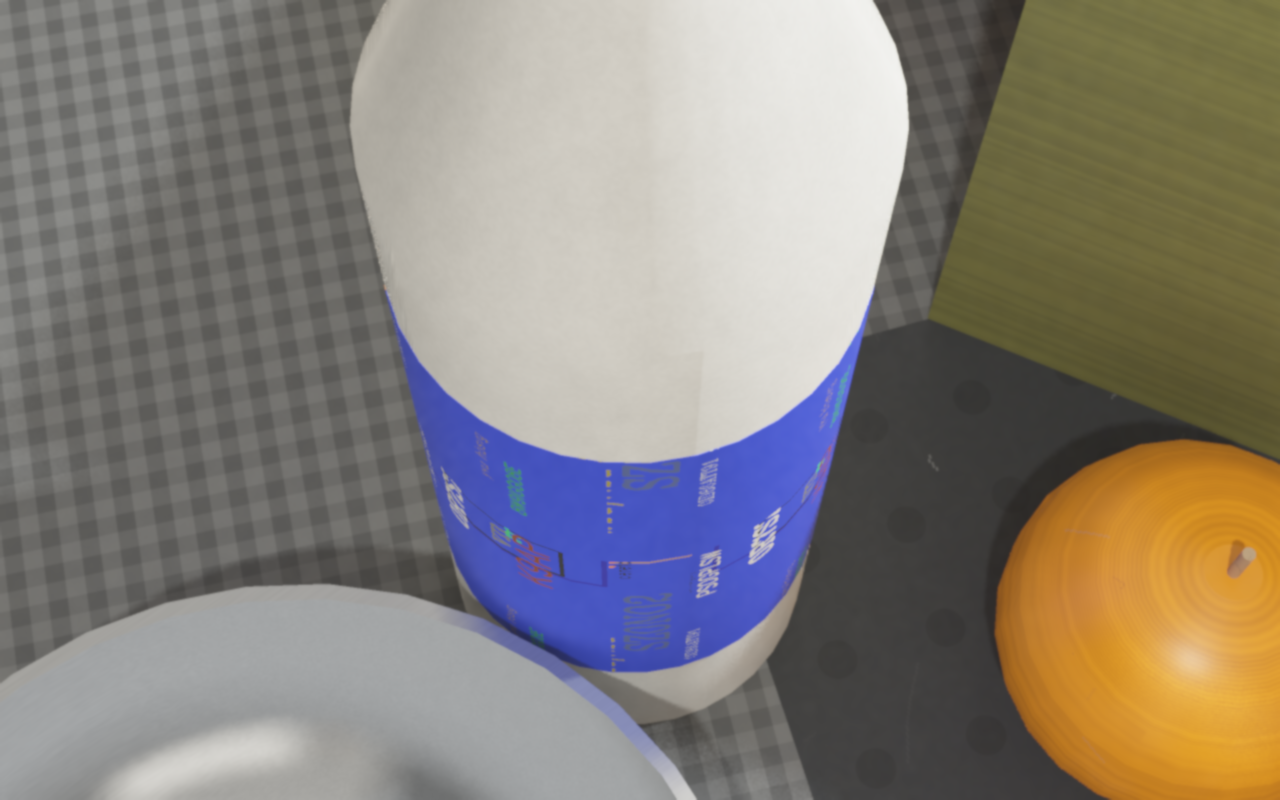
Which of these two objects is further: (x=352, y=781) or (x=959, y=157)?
(x=959, y=157)

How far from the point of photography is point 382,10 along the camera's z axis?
0.273 m

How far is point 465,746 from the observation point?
1.316 feet

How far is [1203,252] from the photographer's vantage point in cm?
39.4

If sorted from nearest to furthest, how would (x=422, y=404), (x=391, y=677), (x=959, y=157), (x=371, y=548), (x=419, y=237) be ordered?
1. (x=419, y=237)
2. (x=422, y=404)
3. (x=391, y=677)
4. (x=371, y=548)
5. (x=959, y=157)

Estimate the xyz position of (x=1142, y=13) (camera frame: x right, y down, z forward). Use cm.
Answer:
(8.6, -6.6, 34.0)

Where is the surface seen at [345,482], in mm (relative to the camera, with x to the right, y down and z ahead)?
(-66, 19, 449)

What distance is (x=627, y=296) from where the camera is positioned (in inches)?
9.84

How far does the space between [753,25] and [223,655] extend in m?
0.211

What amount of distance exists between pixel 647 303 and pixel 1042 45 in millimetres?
140

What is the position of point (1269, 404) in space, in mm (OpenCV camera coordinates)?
(137, 1, 434)

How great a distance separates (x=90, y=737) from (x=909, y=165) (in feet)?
0.758

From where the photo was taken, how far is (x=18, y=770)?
38.6cm

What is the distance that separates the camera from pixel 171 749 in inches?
15.80

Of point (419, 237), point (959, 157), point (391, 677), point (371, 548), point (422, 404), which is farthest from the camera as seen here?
point (959, 157)

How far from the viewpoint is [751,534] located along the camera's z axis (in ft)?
1.100

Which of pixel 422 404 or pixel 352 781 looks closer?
pixel 422 404

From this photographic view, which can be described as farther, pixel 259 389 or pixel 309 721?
pixel 259 389

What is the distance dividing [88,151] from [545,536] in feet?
0.701

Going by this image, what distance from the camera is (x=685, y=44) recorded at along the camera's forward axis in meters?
0.226

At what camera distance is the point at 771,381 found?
0.277 meters

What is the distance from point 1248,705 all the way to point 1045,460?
0.324 feet

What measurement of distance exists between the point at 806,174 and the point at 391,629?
0.563 feet
